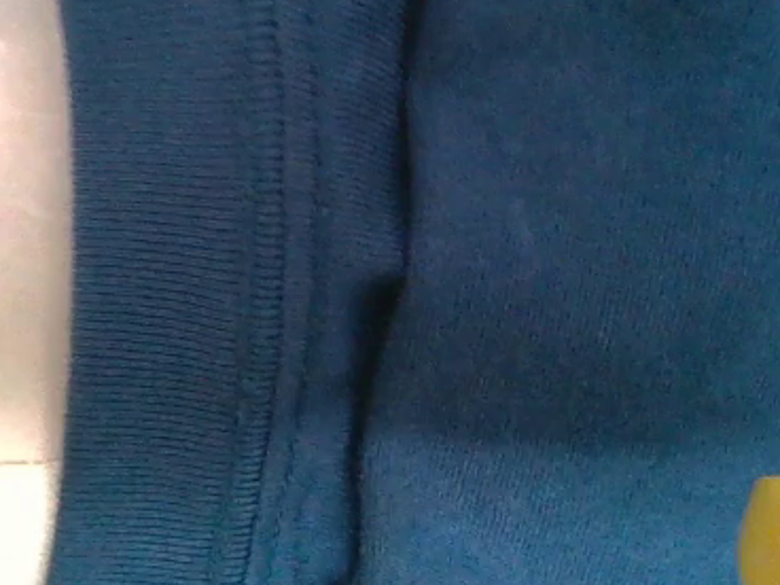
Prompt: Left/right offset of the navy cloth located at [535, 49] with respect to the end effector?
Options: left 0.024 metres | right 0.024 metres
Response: right 0.024 metres

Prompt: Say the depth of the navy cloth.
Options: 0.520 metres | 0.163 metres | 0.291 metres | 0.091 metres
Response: 0.091 metres

